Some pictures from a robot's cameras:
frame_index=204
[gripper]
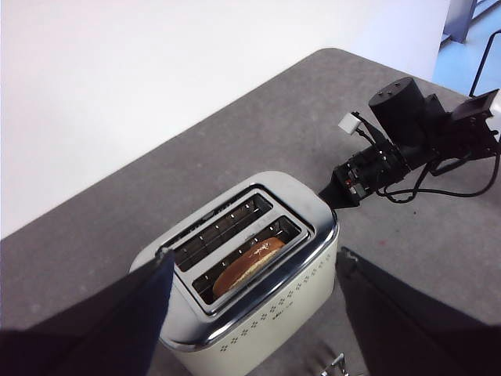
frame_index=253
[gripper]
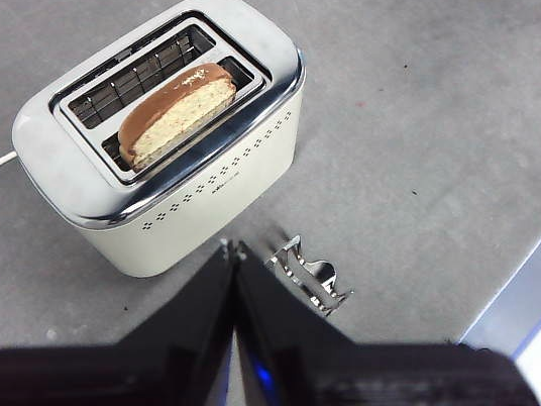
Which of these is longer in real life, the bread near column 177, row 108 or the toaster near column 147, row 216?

the toaster

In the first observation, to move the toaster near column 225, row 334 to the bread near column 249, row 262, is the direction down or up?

up

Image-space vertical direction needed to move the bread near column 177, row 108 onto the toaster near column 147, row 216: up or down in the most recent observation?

down

